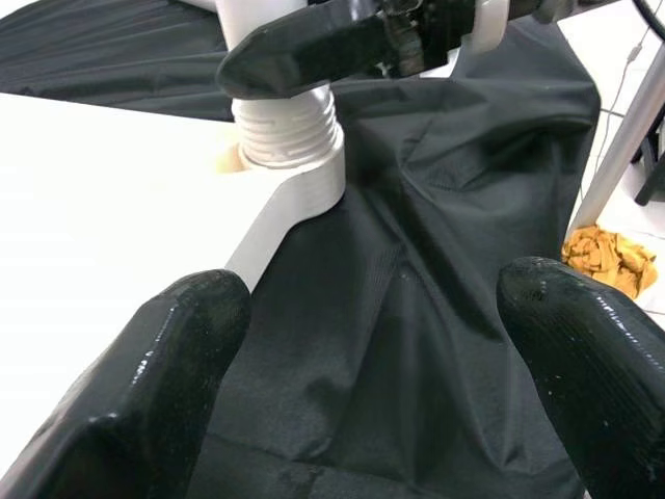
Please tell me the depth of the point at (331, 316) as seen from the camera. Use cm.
17.0 centimetres
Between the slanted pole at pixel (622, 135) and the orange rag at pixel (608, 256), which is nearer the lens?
the slanted pole
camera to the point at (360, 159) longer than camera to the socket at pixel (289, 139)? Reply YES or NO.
YES
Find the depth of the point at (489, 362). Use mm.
155 millimetres
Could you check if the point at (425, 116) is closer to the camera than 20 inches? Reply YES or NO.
YES
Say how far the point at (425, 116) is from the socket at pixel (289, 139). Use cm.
9.9 centimetres
